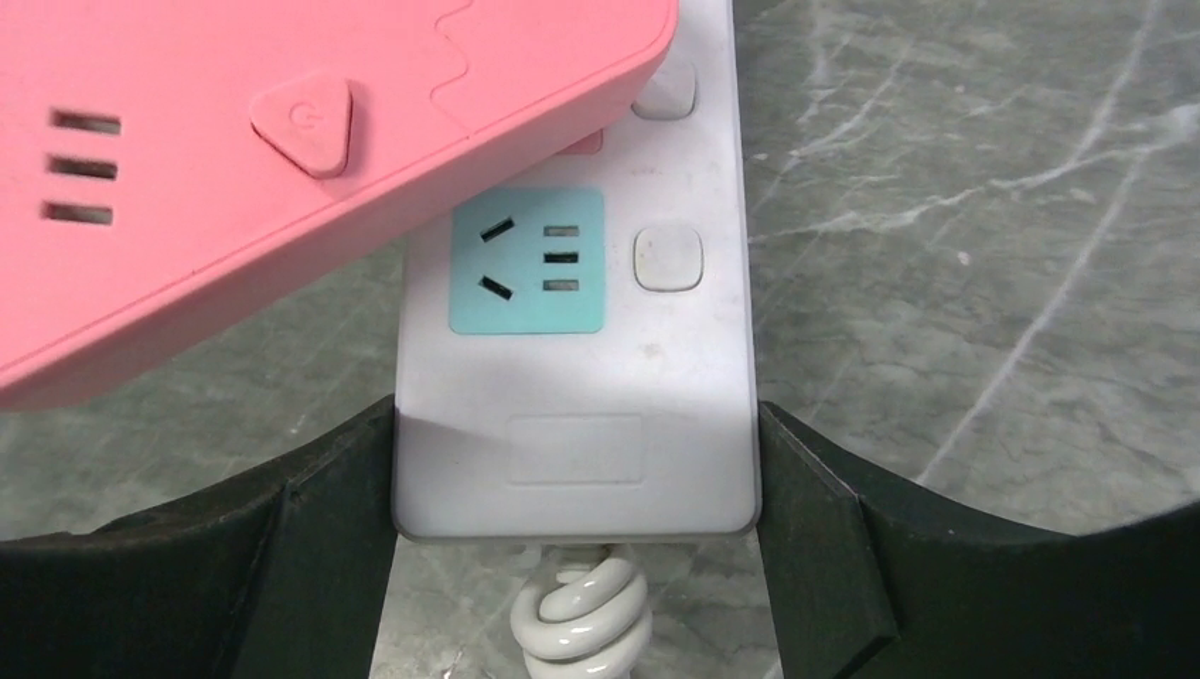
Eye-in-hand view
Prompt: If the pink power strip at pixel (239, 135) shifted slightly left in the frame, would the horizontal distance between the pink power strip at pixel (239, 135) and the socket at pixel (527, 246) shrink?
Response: No

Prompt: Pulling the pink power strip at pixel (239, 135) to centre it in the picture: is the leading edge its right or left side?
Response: Right

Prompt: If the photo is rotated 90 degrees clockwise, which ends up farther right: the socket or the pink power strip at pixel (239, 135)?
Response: The pink power strip

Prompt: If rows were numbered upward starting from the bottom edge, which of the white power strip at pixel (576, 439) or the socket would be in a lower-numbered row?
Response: The white power strip

